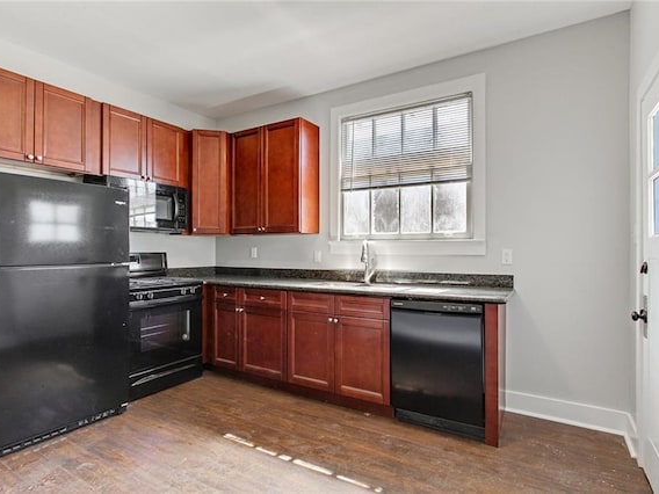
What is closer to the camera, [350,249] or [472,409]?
[472,409]

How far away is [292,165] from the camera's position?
3.57 m

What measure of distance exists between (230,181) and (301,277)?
1.24m

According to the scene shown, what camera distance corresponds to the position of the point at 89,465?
2.18 metres

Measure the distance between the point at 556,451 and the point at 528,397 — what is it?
0.56m

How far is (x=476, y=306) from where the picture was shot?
2.37m

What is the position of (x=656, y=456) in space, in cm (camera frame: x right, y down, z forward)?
(157, 100, 181)

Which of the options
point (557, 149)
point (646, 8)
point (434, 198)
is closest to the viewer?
point (646, 8)

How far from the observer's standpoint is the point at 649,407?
1.94 meters

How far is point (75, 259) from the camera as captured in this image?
260 cm

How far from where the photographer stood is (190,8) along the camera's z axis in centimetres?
246

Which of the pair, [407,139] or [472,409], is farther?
[407,139]

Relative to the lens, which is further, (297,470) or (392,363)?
(392,363)

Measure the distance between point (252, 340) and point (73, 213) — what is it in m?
1.70

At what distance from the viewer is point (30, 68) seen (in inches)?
120

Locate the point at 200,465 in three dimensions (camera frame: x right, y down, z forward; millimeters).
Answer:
(-726, 1228, 2170)

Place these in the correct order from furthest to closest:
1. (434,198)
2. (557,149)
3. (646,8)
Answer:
(434,198) > (557,149) > (646,8)

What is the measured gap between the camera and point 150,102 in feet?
12.8

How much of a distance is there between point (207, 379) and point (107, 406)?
0.96 metres

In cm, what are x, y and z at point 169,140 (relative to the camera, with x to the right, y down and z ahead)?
(-155, -103, 376)

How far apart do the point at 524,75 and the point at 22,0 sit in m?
3.39

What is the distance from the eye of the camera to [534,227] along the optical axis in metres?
2.77

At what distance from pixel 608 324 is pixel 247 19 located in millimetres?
3162
